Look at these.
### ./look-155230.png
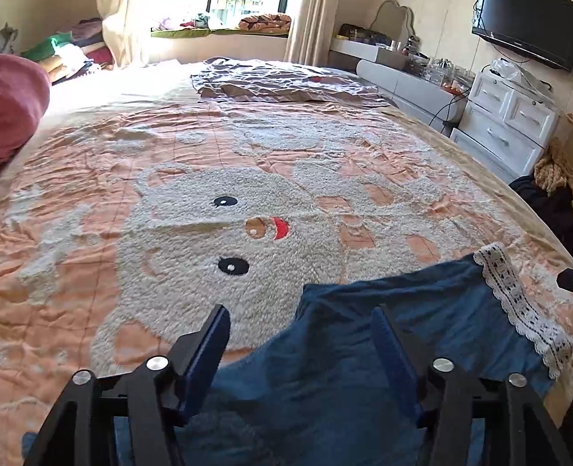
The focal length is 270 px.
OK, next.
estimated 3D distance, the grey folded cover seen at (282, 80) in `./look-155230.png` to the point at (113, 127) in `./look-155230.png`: 682 mm.
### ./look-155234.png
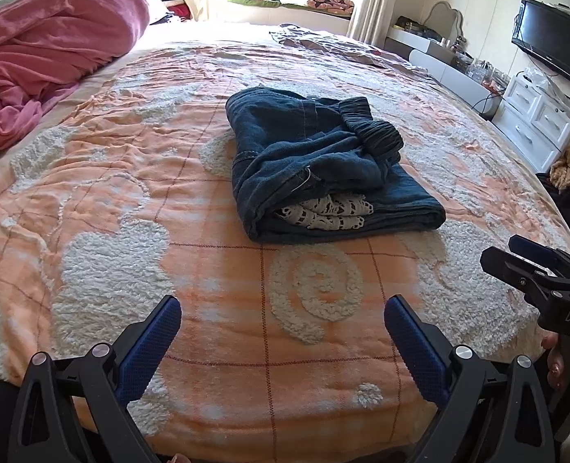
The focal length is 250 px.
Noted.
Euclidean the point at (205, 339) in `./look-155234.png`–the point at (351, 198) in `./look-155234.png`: 140 mm.
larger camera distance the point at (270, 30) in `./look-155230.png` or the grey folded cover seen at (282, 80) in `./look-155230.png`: The point at (270, 30) in `./look-155230.png`.
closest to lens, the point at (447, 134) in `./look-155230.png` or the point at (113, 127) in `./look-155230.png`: The point at (113, 127) in `./look-155230.png`.
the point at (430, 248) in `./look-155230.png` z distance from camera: 332 mm.
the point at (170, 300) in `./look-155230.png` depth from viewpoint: 231 mm.
